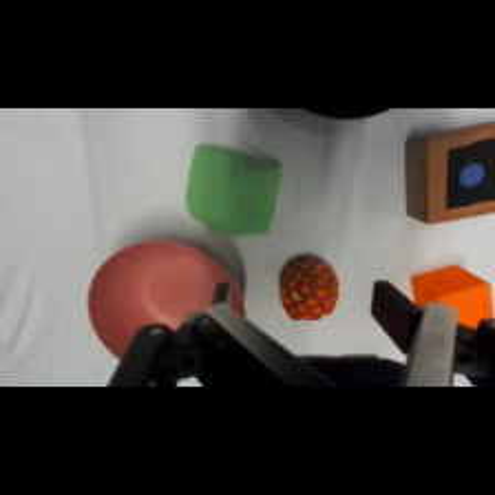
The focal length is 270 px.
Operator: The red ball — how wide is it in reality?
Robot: About 6.3 centimeters.
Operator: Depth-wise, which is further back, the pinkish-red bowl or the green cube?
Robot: It's the pinkish-red bowl.
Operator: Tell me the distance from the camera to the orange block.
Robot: Depth: 29.7 centimeters.
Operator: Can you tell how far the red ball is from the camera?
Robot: 29.9 centimeters, roughly.
